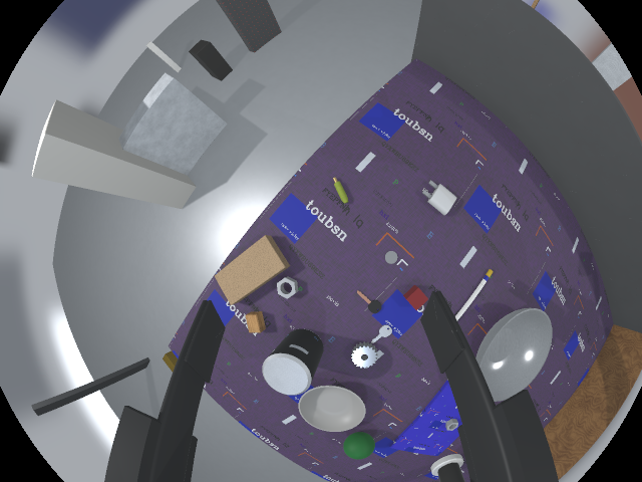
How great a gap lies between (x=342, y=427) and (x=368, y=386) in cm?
11.1

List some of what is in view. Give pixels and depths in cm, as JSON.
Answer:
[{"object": "can", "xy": [293, 363], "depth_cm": 26.2}, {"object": "nut", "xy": [283, 290], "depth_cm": 37.4}, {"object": "coin", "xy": [391, 257], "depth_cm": 34.9}, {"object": "block", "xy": [415, 297], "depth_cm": 31.5}, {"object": "key", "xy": [371, 304], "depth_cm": 35.0}, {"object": "plug", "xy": [340, 191], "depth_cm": 35.8}]

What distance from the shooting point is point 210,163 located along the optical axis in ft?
4.047

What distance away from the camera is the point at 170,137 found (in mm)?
938

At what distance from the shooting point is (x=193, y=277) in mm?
1228

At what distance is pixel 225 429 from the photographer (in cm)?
117.6

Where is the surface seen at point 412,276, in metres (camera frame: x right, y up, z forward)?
(0.154, -0.060, 0.343)

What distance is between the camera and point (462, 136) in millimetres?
330

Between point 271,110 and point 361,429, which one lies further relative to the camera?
point 271,110

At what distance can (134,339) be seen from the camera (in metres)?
1.369

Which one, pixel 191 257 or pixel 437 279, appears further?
pixel 191 257

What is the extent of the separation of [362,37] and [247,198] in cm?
142.8

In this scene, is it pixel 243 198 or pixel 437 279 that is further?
pixel 243 198

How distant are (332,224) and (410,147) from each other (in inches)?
7.97

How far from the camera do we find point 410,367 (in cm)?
33.5

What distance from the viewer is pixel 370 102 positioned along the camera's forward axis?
14.33 inches

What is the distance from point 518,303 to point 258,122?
4.791ft

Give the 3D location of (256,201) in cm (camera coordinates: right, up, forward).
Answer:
(-35.7, 21.9, 116.0)
